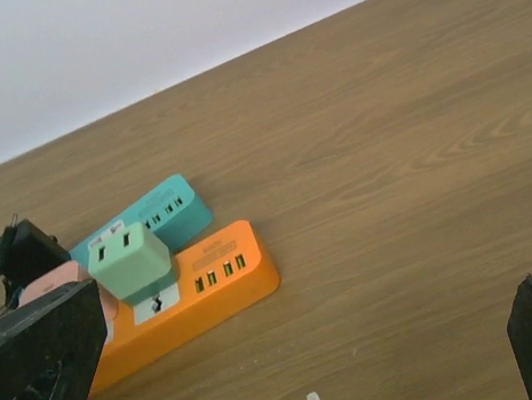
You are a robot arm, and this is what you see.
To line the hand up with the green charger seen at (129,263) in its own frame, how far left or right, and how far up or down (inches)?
left by 4.4, down by 4.5
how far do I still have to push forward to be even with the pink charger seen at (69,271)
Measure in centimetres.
16.4
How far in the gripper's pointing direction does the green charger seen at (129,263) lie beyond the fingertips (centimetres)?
15.1
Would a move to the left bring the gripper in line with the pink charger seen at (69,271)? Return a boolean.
true
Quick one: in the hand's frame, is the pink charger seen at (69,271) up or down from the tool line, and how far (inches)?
down by 5.2
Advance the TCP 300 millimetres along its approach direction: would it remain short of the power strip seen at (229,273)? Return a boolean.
false
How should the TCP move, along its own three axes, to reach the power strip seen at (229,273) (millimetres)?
left by 52, down by 132, forward by 163
